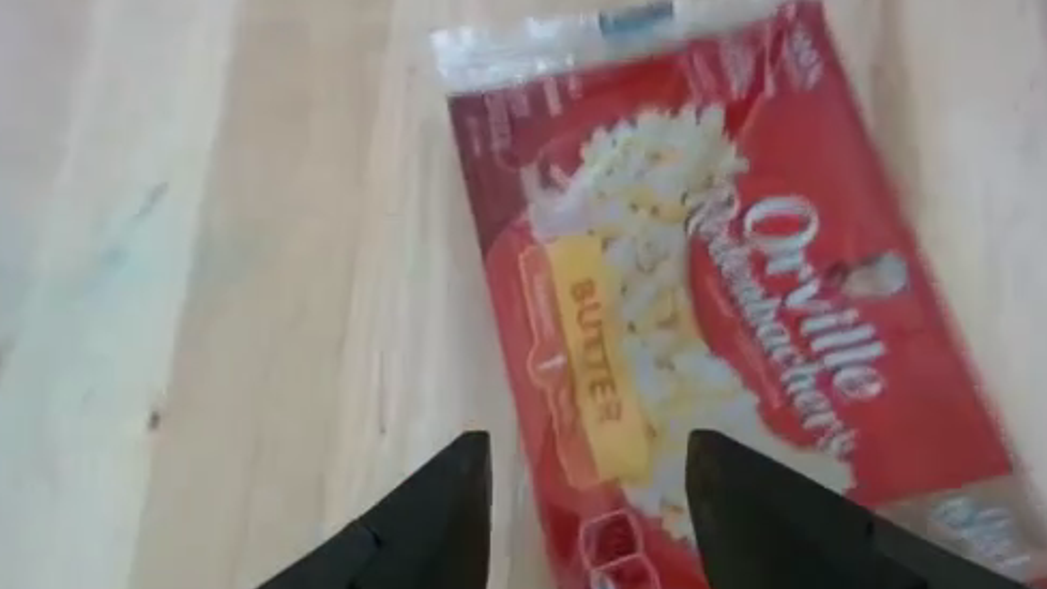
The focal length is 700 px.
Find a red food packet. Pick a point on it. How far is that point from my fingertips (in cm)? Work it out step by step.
Where the fingertips would meet: pixel (586, 453), depth ≈ 11.0 cm
Red food packet: pixel (718, 300), depth ≈ 17.4 cm
Ahead = object depth - fingertip depth = 17.4 - 11.0 = 6.4 cm
Right of the fingertips ≈ 3.9 cm
Down from the fingertips ≈ -2.7 cm
Straight-line distance = √(ahead² + right² + down²) = √(6.4² + 3.9² + (-2.7)²) = 8.0 cm
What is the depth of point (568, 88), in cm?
19.4
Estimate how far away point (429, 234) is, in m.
0.186
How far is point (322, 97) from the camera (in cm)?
19.9
